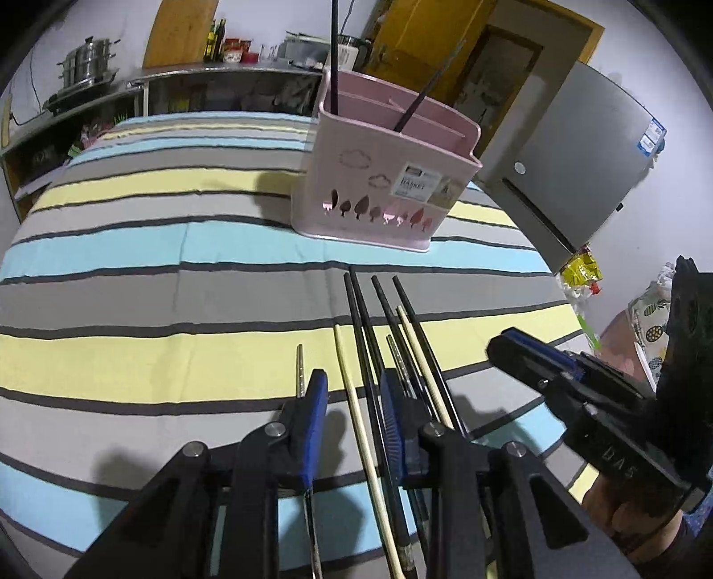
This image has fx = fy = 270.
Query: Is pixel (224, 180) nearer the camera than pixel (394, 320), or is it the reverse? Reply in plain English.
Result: Pixel (394, 320).
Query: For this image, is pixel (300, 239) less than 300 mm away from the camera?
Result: yes
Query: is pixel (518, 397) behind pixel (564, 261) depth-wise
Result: no
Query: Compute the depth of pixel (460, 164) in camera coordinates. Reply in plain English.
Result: Looks like 191 mm.
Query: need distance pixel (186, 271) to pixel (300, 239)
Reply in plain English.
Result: It's about 97 mm.
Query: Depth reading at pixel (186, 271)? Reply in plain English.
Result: It's about 172 mm away.
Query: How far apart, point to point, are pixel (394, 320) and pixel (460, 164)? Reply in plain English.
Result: Roughly 141 mm in a straight line.
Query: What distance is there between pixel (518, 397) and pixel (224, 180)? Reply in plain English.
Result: 354 mm
